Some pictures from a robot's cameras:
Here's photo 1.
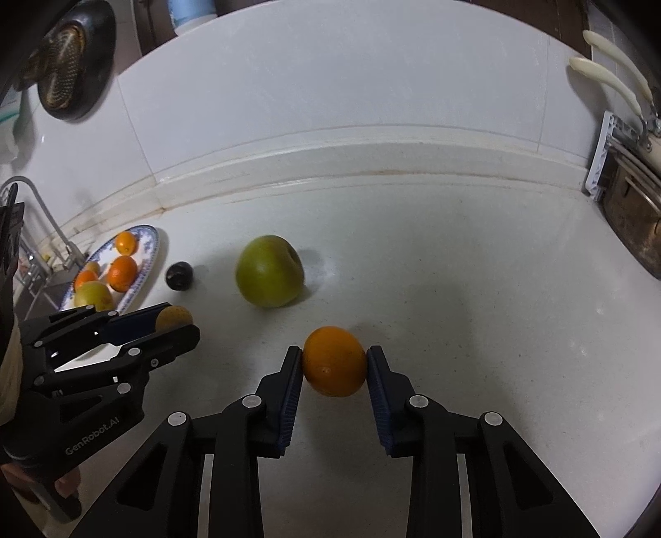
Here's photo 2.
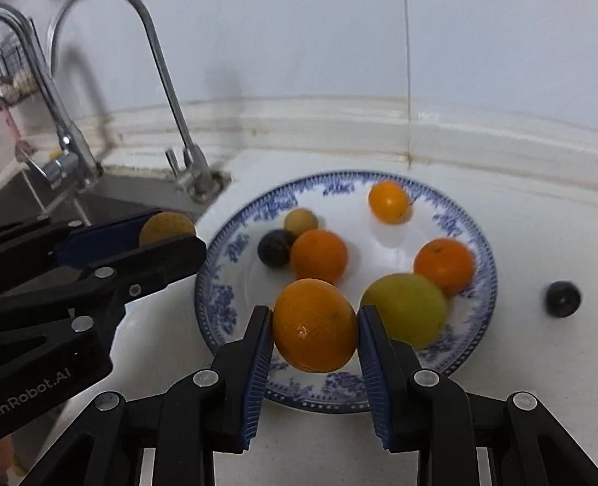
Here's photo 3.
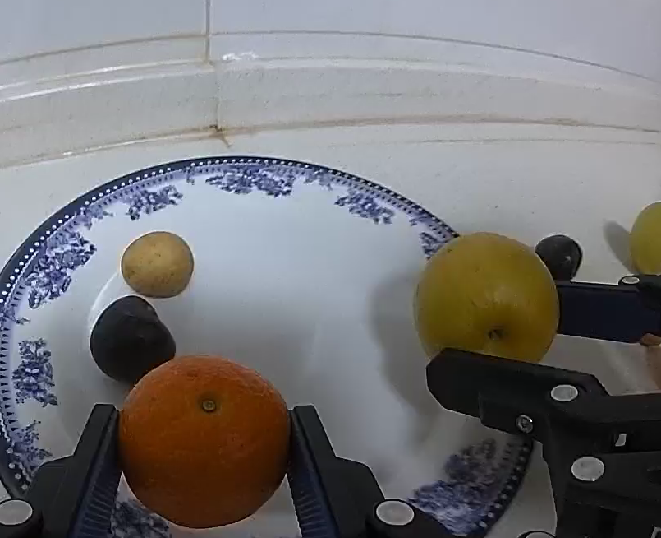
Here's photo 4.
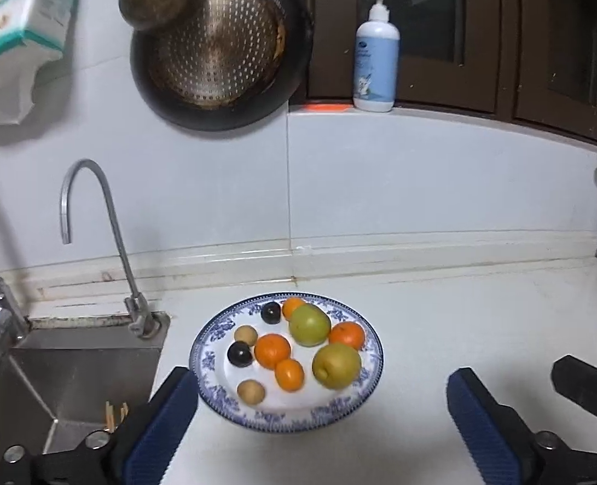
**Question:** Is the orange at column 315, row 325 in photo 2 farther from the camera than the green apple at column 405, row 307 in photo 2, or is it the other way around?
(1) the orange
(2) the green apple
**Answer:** 2

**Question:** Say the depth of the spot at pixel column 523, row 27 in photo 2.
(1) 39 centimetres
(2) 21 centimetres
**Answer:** 2

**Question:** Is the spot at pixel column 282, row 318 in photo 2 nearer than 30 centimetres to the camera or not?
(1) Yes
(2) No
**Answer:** 1

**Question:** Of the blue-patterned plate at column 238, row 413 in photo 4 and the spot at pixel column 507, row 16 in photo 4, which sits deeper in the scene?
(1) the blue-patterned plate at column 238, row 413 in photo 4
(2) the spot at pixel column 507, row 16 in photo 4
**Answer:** 2

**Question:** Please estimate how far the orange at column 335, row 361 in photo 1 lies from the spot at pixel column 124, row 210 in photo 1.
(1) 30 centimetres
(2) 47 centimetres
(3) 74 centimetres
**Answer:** 2

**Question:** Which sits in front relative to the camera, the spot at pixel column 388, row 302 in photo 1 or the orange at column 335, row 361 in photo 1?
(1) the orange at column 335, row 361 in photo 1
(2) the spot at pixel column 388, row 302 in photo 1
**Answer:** 1

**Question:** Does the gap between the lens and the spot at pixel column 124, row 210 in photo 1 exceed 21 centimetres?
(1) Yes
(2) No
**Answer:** 1

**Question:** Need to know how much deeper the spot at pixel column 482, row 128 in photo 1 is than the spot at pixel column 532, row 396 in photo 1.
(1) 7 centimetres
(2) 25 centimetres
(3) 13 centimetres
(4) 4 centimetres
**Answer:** 3

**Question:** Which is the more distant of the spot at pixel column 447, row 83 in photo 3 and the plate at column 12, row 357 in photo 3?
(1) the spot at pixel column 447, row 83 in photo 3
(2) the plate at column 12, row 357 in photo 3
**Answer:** 1

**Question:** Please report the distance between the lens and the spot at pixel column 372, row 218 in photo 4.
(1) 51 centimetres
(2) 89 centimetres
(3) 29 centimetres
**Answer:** 1

